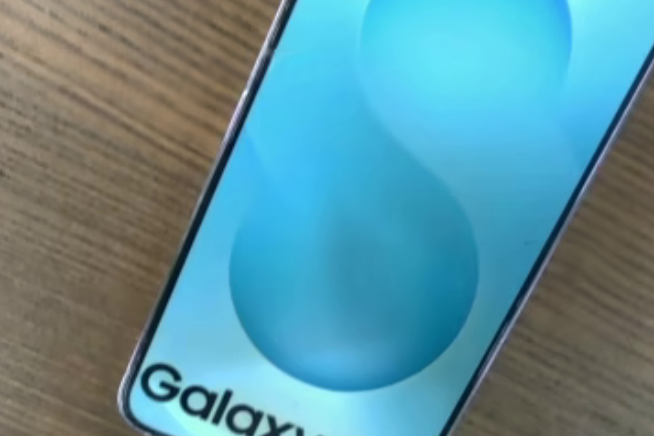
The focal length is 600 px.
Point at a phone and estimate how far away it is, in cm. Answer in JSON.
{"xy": [460, 50], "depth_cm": 11.4}
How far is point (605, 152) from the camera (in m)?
0.127
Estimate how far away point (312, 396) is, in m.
0.129
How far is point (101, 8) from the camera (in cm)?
11.9
